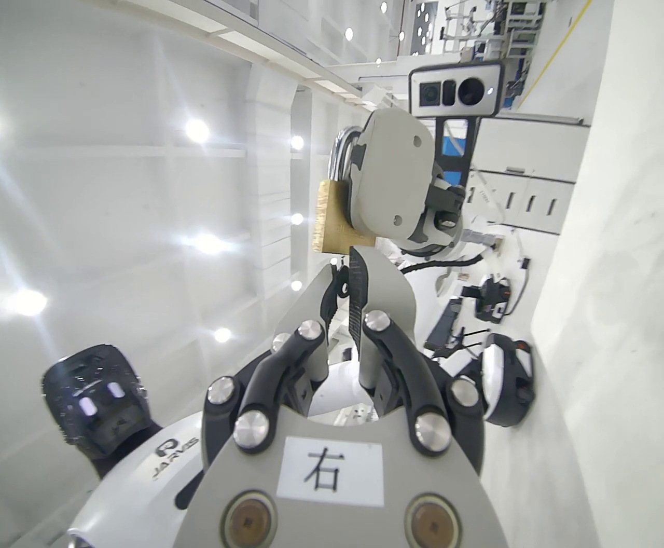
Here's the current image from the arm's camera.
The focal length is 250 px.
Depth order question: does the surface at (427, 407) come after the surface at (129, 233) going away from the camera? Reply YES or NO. NO
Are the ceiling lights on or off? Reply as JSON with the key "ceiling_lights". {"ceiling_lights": "on"}
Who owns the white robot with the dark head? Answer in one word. Unknown
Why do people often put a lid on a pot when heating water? A lid traps heat, so the water boils sooner.
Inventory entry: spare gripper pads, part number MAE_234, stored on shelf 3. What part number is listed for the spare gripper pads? MAE_234
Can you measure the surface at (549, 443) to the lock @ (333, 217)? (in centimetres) 44.8 cm
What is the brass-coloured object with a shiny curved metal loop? A padlock
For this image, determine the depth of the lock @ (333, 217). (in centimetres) 12.0 cm
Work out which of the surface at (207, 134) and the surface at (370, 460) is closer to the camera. the surface at (370, 460)
